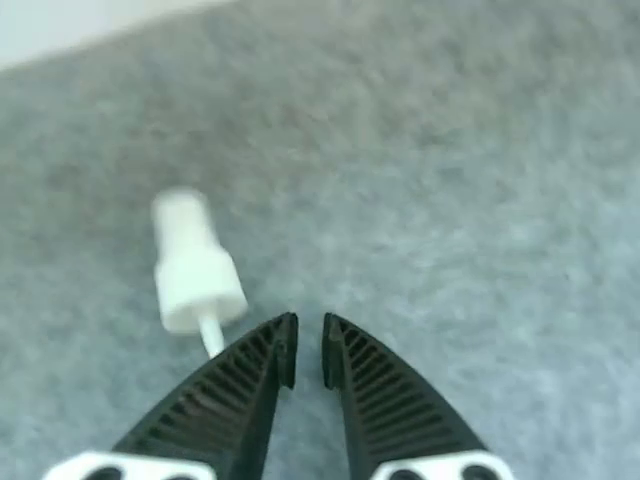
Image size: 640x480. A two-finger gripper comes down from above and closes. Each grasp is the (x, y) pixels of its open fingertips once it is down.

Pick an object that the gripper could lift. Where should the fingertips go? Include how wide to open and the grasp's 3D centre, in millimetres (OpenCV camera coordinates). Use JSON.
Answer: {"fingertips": [[134, 311], [266, 234]], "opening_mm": 48, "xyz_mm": [-41, 10, 139]}

